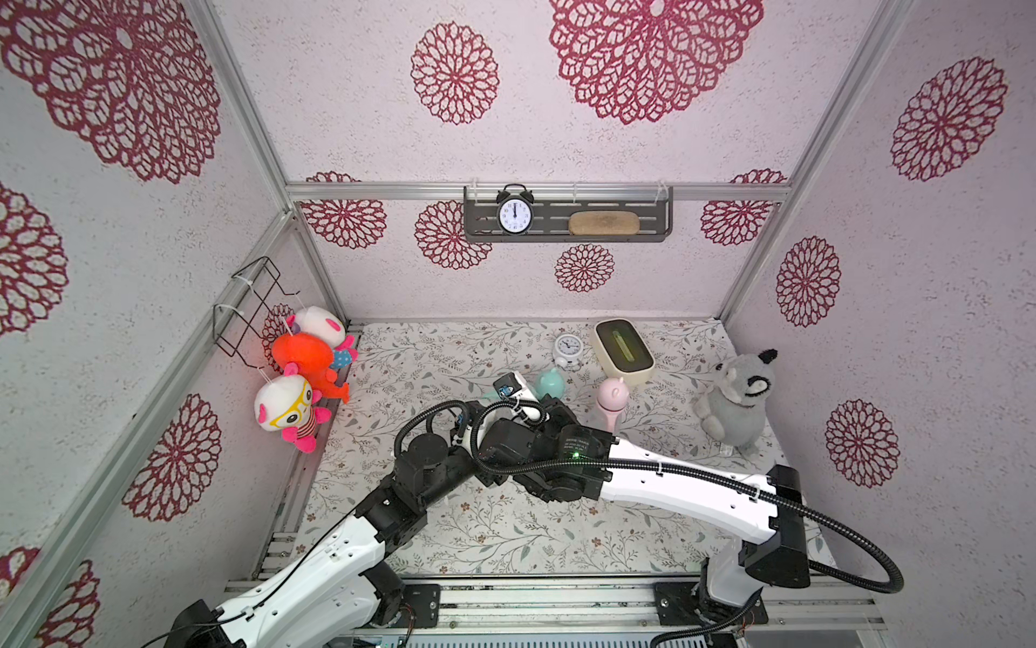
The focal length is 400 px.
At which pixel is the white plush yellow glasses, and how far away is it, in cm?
(286, 403), 81.7 cm
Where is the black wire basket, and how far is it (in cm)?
(231, 326), 74.5 cm
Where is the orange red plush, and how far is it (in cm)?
(309, 352), 90.9 cm
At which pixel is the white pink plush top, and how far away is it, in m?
(311, 320), 0.954 m
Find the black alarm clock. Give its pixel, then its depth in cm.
(515, 214), 91.4 cm
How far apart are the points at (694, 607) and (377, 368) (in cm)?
92.6
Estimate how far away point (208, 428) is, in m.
0.738
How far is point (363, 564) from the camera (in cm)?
52.7
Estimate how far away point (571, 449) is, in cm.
47.7
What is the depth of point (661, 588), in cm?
77.4
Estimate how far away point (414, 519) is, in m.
0.574
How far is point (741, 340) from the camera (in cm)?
121.0
